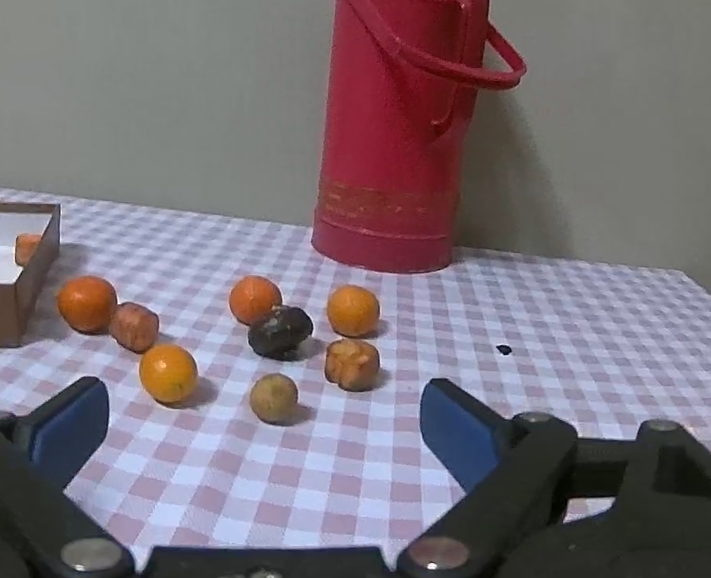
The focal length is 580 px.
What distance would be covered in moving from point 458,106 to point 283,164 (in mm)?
268

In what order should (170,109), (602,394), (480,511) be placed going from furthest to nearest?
(170,109)
(602,394)
(480,511)

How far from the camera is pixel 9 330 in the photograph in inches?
12.88

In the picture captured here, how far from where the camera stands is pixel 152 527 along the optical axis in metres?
0.221

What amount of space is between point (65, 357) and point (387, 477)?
8.37 inches

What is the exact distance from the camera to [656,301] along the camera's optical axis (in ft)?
1.880

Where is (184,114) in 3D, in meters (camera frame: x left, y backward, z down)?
(0.209, -0.682, -0.217)

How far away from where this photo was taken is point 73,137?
27.56 inches

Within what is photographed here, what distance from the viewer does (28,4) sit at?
25.12 inches

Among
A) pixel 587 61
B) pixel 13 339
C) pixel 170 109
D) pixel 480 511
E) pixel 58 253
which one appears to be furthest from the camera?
pixel 170 109

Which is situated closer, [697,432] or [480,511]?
[480,511]

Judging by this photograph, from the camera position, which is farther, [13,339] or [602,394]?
[602,394]

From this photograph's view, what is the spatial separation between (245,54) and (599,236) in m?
0.494

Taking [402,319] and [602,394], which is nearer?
[602,394]

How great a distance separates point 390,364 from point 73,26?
0.610 meters

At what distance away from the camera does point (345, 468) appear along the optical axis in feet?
0.923

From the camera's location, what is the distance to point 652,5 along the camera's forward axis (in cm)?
59.6

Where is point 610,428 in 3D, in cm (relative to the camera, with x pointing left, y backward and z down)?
(-15.8, -33.1, 8.6)

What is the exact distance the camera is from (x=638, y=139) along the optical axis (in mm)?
655

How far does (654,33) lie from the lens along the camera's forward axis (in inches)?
23.95

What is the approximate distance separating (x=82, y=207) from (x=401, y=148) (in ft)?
1.293

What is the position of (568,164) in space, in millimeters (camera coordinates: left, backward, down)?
(-263, -672, -146)

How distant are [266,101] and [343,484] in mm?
521
